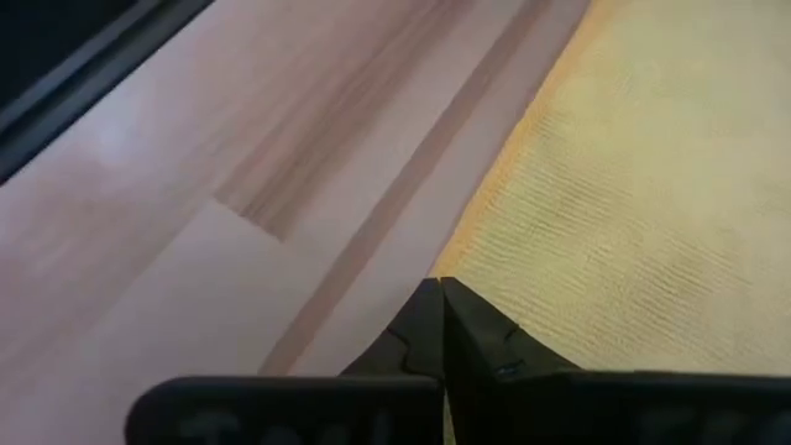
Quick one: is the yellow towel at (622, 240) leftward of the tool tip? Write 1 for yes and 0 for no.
0
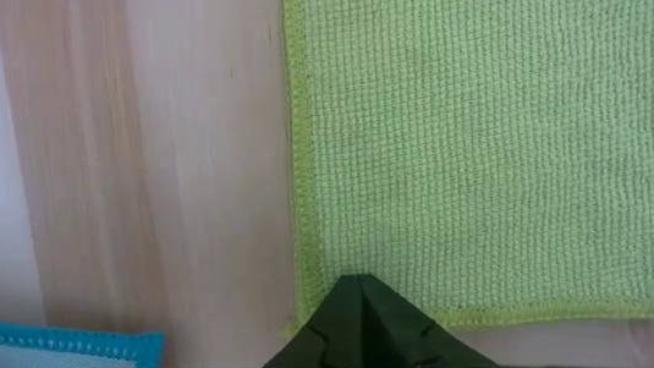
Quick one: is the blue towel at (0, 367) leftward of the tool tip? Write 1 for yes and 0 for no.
1
